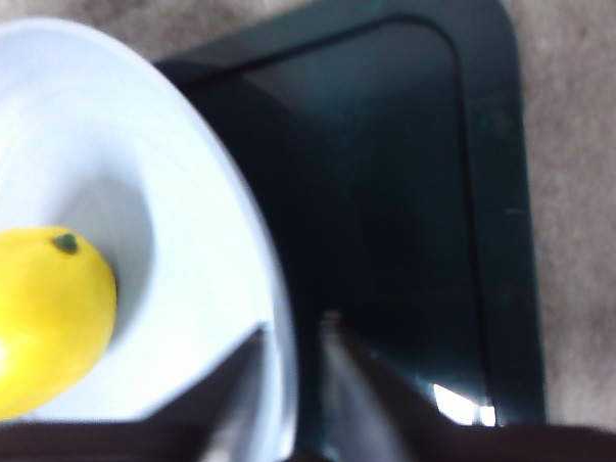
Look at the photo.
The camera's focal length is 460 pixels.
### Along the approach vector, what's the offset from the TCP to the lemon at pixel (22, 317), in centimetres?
1.0

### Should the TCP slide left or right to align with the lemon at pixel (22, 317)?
left

